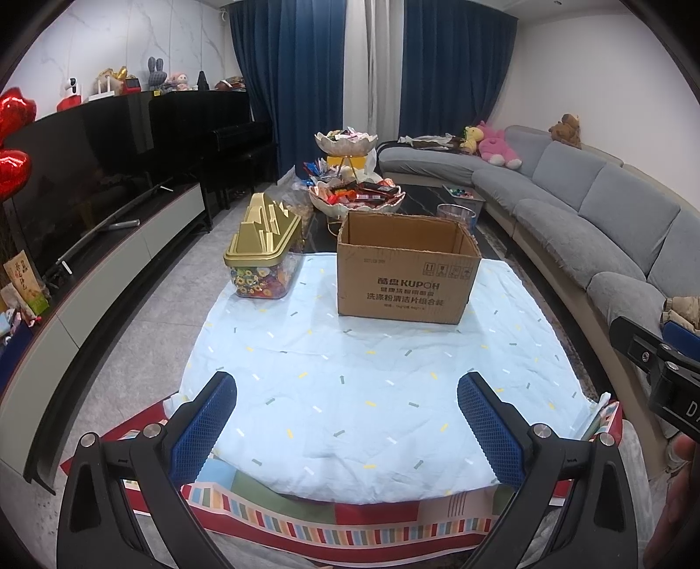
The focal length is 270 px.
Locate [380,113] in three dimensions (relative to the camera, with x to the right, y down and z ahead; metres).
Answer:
(0.342, -1.881, 2.267)

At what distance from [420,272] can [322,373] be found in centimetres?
22.0

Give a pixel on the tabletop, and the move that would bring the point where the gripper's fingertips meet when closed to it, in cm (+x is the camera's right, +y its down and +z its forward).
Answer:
[350,394], offset (0.6, 10.6, 24.3)

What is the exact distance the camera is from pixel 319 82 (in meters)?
1.996

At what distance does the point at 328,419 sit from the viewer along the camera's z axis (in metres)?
0.341

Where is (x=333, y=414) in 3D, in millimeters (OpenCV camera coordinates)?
(-19, 161, 349)

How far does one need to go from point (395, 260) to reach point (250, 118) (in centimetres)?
290.5

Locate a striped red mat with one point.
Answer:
(333, 530)

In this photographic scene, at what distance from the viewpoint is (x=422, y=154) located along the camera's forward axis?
73.95 inches

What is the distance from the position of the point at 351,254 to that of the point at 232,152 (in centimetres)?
196.1

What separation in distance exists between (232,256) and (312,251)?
0.820 ft

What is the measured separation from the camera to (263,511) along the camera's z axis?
0.241 m

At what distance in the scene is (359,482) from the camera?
271mm

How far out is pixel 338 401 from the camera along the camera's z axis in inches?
14.35

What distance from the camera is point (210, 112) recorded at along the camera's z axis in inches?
63.57

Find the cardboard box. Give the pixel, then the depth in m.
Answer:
[407,267], 0.414 m

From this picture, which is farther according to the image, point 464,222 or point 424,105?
point 424,105

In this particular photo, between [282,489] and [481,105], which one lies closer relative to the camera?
[282,489]

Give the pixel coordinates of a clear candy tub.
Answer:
(263, 258)

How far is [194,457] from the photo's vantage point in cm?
6.6

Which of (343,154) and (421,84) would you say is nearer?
(343,154)
